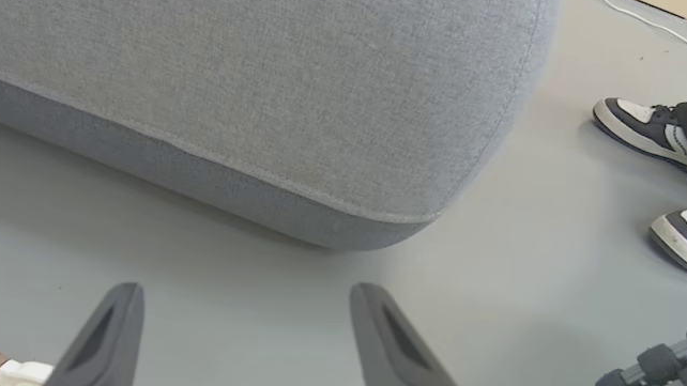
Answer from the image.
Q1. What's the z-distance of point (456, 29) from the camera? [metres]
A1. 0.327 m

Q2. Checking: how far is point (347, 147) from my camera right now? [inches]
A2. 14.7 in

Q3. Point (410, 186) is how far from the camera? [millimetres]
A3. 391 mm

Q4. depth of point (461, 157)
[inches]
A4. 15.1 in

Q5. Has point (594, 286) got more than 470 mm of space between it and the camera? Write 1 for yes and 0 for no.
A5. 1

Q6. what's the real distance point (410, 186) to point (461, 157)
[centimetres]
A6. 3.9 cm

